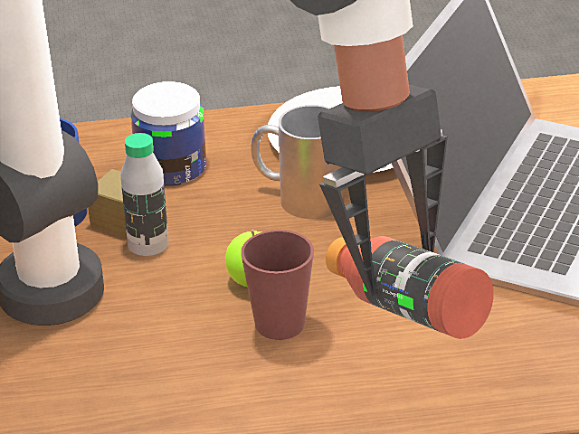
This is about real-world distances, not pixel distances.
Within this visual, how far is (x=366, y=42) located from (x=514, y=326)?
1.986ft

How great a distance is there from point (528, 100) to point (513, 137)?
75mm

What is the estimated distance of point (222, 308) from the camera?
1.61 metres

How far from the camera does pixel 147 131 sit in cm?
175.4

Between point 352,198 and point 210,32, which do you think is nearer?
point 352,198

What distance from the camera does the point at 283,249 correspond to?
156.5 centimetres

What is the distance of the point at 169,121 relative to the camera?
5.724 ft

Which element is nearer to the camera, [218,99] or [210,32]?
[218,99]

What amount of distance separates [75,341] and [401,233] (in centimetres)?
39.1

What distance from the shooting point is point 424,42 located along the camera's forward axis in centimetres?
167.8

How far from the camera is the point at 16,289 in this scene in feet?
5.20

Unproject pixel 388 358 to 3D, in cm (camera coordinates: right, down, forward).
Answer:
(10.0, 14.4, 153.5)

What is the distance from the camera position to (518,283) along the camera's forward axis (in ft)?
5.29

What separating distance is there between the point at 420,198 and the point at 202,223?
2.036 ft

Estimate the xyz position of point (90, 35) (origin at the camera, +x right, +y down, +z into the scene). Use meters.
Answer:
(-0.497, -0.452, 3.771)

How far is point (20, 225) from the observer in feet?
4.95

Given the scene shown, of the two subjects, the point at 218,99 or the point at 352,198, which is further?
the point at 218,99
